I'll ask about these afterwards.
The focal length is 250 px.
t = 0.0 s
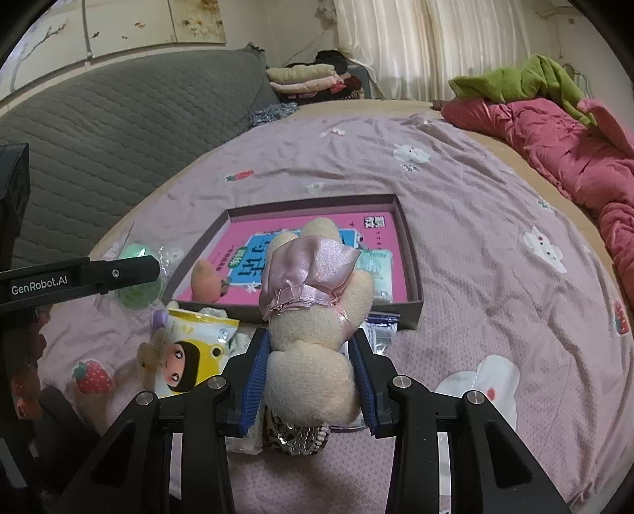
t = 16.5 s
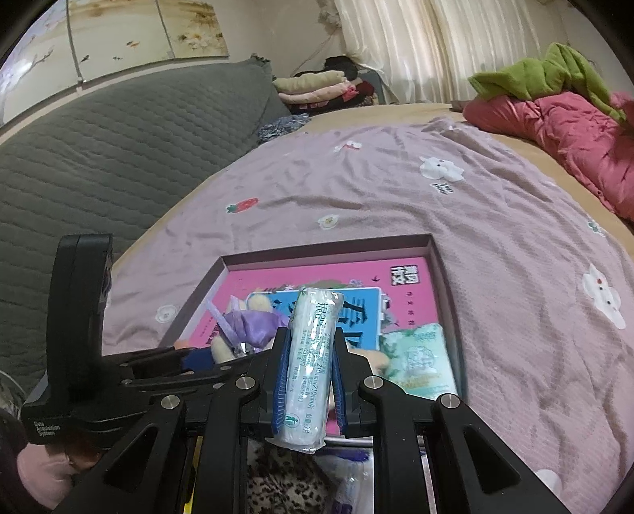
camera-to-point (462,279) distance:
233 mm.
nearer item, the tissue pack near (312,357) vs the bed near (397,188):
The tissue pack.
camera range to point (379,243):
295 mm.
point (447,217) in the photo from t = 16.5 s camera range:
310 mm.
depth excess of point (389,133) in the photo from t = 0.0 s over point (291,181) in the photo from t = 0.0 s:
160 mm.
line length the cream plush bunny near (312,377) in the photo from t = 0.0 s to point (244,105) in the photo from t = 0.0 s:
1503 mm.
